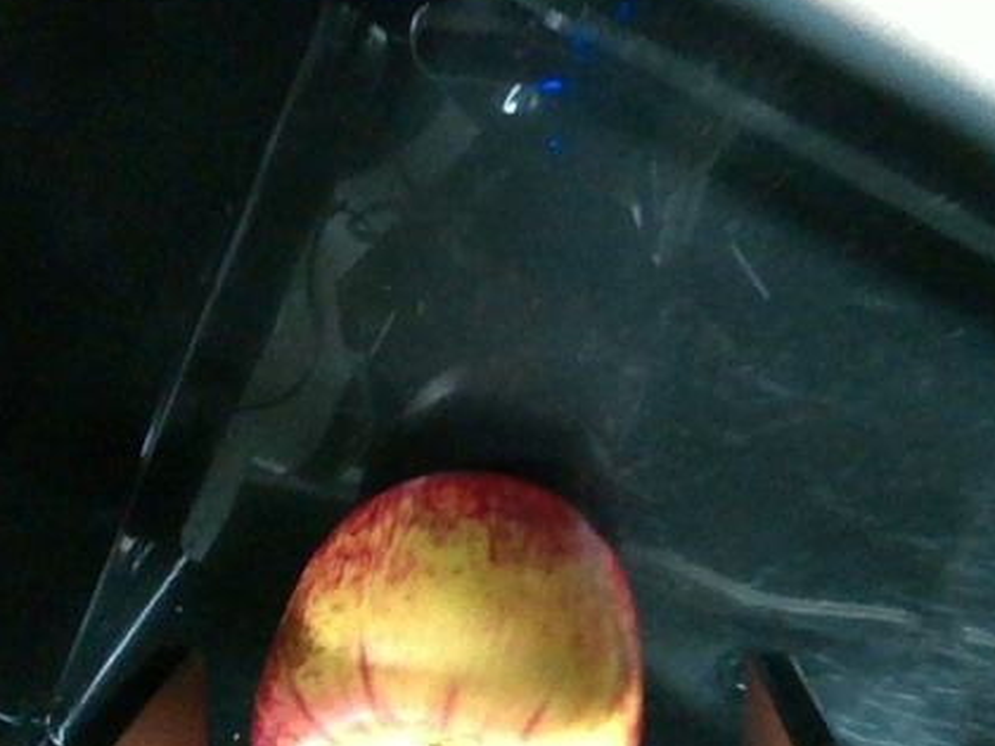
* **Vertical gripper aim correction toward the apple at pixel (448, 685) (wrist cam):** up
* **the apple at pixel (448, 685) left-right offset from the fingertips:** 0.1 inches to the left
